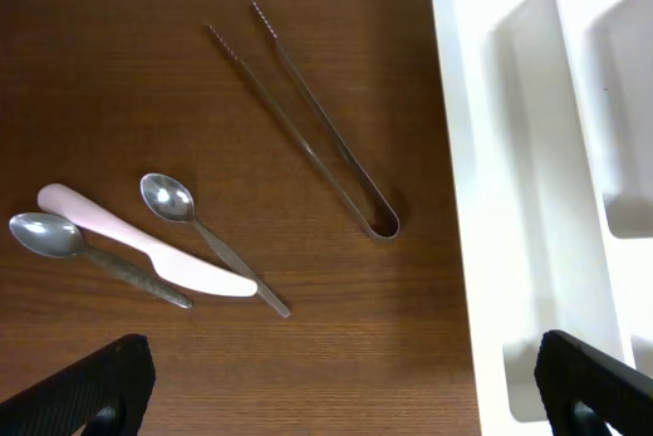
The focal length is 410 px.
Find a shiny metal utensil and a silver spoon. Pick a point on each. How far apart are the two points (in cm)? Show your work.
Shiny metal utensil: pixel (381, 230), depth ≈ 29.9 cm
Silver spoon: pixel (166, 195), depth ≈ 28.2 cm
Offset in the image plane ≈ 15.2 cm
Depth offset = 29.9 − 28.2 = 1.7 cm
Distance = √(offset in the image plane² + depth offset²) = √(15.2² + 1.7²) = 15.3 cm
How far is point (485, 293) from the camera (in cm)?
24.3
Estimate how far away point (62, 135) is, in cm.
31.0
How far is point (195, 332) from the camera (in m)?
0.280
